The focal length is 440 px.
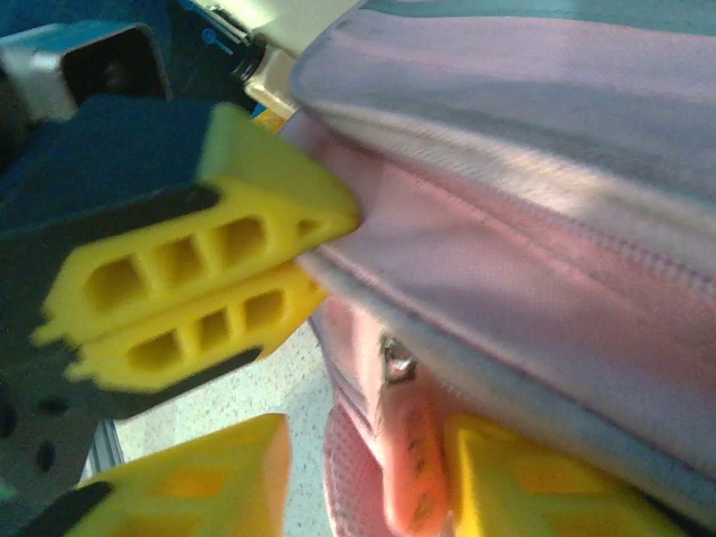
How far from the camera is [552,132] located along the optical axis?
72 millimetres

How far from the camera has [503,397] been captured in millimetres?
72

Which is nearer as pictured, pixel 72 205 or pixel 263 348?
pixel 72 205

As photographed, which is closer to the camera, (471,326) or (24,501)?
(471,326)

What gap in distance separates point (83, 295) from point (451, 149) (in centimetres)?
7.1

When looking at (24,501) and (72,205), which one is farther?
(24,501)

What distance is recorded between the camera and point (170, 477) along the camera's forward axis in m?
0.07

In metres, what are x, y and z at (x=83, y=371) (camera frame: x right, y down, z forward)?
(-0.053, 0.019, 0.083)

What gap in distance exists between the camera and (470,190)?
0.08m

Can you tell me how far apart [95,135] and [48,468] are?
7.3 cm

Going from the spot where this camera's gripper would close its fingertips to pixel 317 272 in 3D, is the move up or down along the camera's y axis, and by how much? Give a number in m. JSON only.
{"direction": "up", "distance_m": 0.035}

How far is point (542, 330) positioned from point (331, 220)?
4.6 centimetres

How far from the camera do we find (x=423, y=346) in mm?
78

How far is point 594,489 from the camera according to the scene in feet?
0.20

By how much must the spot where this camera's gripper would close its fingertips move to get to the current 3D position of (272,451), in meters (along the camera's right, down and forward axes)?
(-0.017, -0.002, -0.013)

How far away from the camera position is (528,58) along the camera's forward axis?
87mm

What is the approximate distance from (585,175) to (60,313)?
3.47 inches

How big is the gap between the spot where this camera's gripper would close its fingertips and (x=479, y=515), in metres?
0.03

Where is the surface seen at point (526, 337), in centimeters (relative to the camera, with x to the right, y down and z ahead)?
(2.7, 1.0, 7.1)

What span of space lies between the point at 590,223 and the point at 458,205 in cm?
2.7

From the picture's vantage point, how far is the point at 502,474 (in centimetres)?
6.6

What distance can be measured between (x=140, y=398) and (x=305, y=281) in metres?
0.04

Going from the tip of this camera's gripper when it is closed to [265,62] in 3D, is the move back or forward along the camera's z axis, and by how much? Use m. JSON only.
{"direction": "forward", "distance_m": 0.290}

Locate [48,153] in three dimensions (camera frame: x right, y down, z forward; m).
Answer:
(-0.057, -0.022, 0.080)

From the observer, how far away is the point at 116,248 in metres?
0.07
